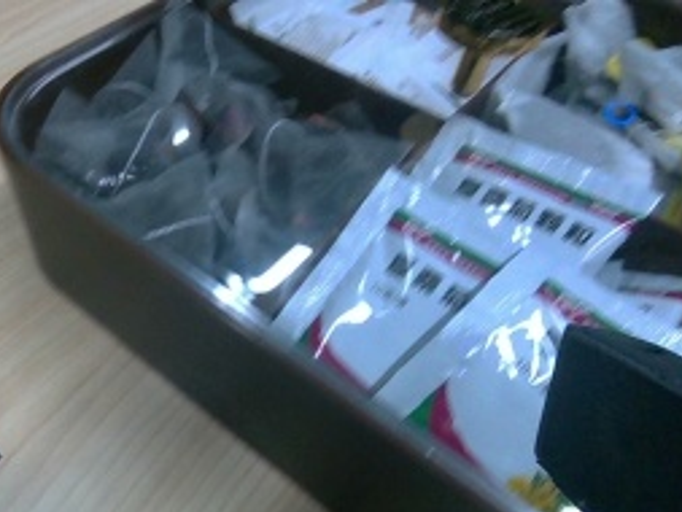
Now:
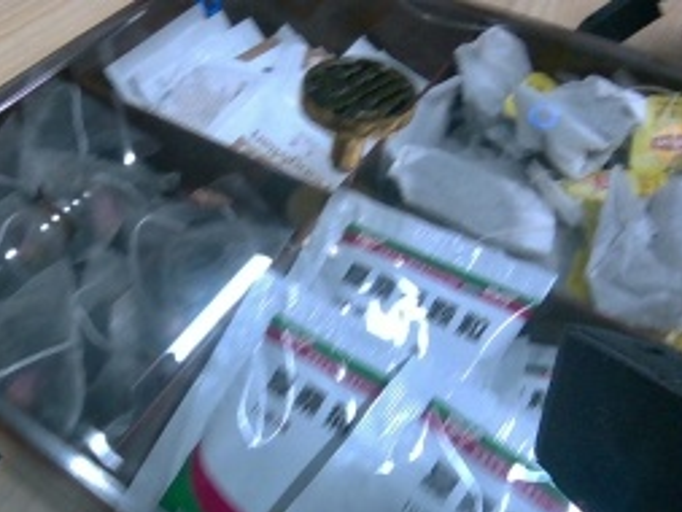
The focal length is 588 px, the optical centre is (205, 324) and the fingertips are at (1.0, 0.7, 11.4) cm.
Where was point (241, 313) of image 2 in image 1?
[365, 207]
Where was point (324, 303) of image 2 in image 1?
[443, 202]
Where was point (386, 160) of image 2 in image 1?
[494, 100]
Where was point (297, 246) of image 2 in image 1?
[418, 155]
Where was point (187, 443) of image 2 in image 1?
[309, 314]
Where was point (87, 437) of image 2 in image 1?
[226, 276]
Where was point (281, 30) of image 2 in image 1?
out of view
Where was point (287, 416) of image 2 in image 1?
[405, 293]
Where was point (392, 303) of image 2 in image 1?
[504, 208]
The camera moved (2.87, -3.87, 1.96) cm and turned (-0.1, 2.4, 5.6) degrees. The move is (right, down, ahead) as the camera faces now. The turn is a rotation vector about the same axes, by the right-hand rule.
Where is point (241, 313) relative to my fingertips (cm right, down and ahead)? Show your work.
In image 1: (365, 207)
Lens distortion: small
With the camera's turn undone = (365, 207) rotated by (0.1, -2.4, -5.6) degrees = (327, 193)
Shift in y = 193 − 313 = -120 px
Pixels from centre = 193 − 324 = -131 px
Depth = (focal length × move down − pixels from centre × move ahead) ÷ shift = (588 × (-3.87) − (-131) × 1.96) ÷ (-120) = (-2275.56 − (-256.76)) ÷ (-120) = -2018.8 ÷ (-120) = 16.8 cm
Right of the camera = (x − centre x) × depth ÷ focal length = (241 − 205) × 16.8 ÷ 588 = 1.0 cm
Down from the camera = (y − centre y) × depth ÷ focal length = (313 − 324) × 16.8 ÷ 588 = -0.3 cm
From the fingertips = (right, down, depth) − fingertips = (1.0, -0.3, 16.8) − (1.0, 0.7, 11.4) = (0.0, -1.0, 5.4) cm
Between the fingers? no
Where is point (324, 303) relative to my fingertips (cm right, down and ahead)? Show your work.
In image 1: (443, 202)
Lens distortion: small
With the camera's turn undone = (443, 202) rotated by (0.1, -2.4, -5.6) degrees = (402, 182)
Shift in y = 182 − 303 = -121 px
Pixels from centre = 182 − 324 = -142 px
Depth = (focal length × move down − pixels from centre × move ahead) ÷ shift = (588 × (-3.87) − (-142) × 1.96) ÷ (-121) = (-2275.56 − (-278.32)) ÷ (-121) = -1997.24 ÷ (-121) = 16.5 cm
Right of the camera = (x − centre x) × depth ÷ focal length = (324 − 205) × 16.5 ÷ 588 = 3.3 cm
Down from the camera = (y − centre y) × depth ÷ focal length = (303 − 324) × 16.5 ÷ 588 = -0.6 cm
From the fingertips = (right, down, depth) − fingertips = (3.3, -0.6, 16.5) − (1.0, 0.7, 11.4) = (2.3, -1.3, 5.1) cm
Between the fingers? no
